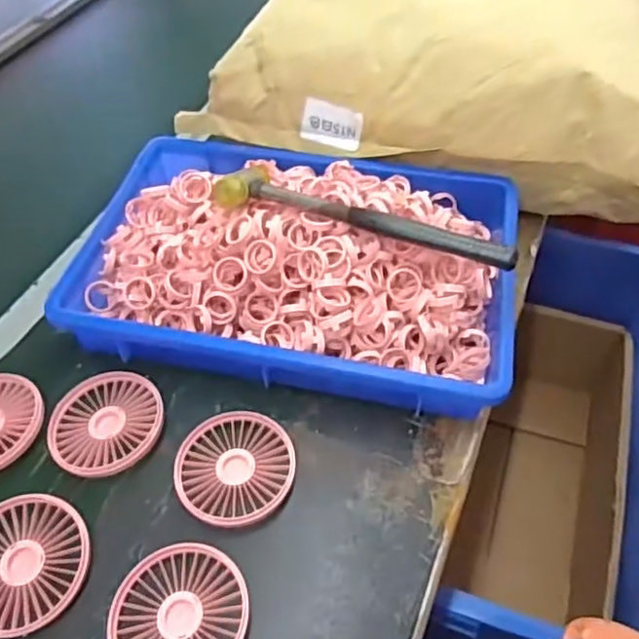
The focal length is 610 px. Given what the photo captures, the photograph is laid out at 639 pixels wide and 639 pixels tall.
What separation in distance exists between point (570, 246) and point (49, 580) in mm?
730

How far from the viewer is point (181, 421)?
48.6 cm

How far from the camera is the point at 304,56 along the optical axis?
57.5cm

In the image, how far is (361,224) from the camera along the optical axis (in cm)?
47.3

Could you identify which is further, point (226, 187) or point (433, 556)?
point (226, 187)

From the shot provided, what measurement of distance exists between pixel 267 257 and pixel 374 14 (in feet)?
0.882

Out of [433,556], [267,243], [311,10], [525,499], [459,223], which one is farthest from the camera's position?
[525,499]

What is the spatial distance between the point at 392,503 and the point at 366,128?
0.343m

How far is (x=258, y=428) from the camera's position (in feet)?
1.551

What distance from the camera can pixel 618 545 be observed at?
2.080ft

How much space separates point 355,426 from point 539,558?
429 mm

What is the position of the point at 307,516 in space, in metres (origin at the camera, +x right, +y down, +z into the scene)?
(-0.009, 0.144, 0.442)

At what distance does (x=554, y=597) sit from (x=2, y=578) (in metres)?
0.606

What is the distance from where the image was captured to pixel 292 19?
1.911 ft

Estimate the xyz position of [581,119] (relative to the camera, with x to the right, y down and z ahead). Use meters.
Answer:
(0.226, -0.173, 0.524)

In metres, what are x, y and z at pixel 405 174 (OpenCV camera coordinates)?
(0.082, -0.137, 0.574)

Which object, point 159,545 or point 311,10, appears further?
point 311,10

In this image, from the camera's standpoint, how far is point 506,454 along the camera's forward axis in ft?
2.810

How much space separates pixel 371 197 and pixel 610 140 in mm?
216

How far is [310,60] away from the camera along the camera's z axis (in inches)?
22.58

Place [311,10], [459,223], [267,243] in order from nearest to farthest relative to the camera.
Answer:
[267,243]
[459,223]
[311,10]

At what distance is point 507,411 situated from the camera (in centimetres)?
89.0

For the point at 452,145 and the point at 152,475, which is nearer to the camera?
the point at 152,475
